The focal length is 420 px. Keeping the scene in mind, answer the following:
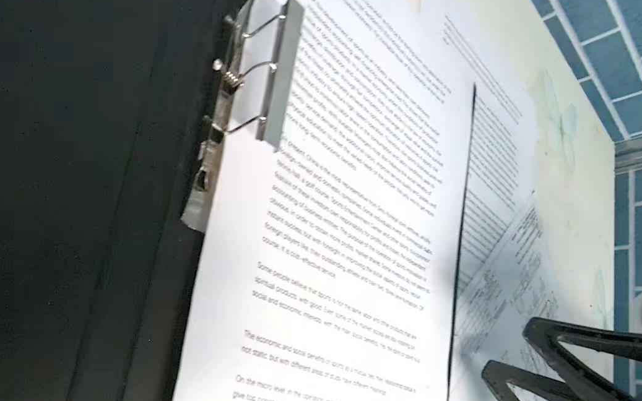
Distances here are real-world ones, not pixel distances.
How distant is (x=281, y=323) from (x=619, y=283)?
0.699m

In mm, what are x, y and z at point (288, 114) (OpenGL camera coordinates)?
(-19, 39, -226)

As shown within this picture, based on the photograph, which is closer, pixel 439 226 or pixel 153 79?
pixel 153 79

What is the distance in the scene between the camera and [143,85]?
0.542 ft

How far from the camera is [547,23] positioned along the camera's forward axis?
0.609 metres

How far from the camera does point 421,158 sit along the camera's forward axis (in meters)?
0.319

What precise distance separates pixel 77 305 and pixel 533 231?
44.2 cm

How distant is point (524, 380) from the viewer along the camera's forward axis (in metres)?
0.271

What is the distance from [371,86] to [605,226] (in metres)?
0.523

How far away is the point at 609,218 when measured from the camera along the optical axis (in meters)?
0.680

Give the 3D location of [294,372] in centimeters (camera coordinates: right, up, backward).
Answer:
(-1.3, -8.0, -19.7)

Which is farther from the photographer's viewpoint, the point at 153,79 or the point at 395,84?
the point at 395,84

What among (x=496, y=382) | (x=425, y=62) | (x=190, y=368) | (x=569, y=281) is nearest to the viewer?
(x=190, y=368)

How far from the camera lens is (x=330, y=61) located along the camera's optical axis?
0.262m

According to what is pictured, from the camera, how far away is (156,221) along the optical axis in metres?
0.158

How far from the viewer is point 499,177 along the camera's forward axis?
16.62 inches

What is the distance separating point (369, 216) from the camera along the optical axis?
0.264 meters

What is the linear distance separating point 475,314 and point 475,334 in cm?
1.5

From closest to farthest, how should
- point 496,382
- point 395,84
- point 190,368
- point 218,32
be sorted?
point 190,368, point 218,32, point 496,382, point 395,84

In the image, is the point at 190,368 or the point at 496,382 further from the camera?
the point at 496,382

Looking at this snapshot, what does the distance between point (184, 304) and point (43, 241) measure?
2.32 inches

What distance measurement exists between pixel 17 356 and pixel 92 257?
0.039m

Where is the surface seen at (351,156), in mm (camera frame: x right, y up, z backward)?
(15, 22, -261)
